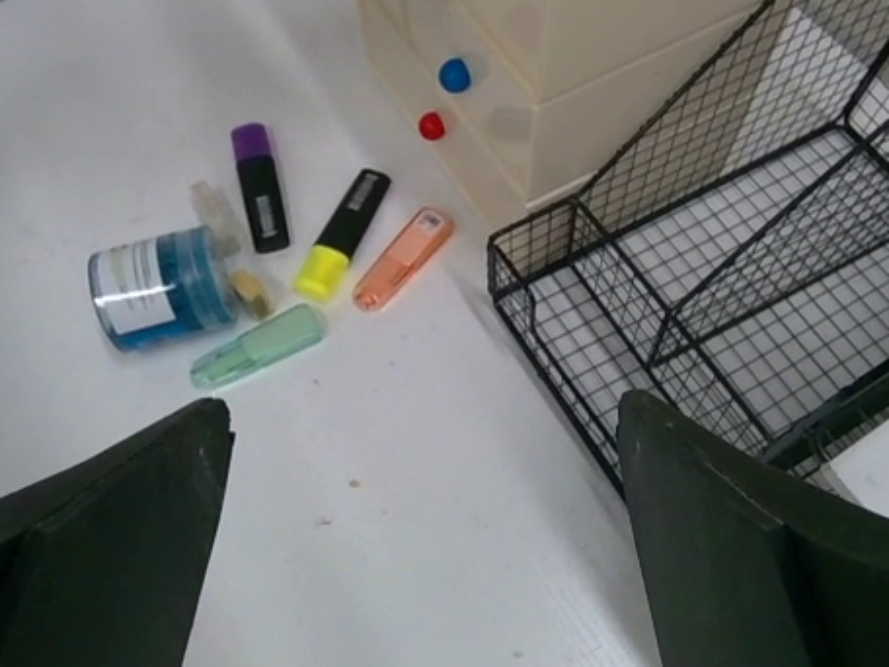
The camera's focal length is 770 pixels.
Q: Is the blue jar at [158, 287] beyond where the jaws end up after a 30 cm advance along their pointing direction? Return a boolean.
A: False
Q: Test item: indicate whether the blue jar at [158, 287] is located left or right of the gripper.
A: left
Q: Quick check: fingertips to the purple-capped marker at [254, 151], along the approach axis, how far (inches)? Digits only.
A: 14.1
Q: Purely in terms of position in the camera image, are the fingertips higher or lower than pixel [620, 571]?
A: Higher
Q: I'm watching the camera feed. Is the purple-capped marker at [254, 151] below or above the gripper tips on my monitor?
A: Above
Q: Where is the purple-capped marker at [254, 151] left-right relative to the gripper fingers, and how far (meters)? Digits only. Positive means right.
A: -0.132
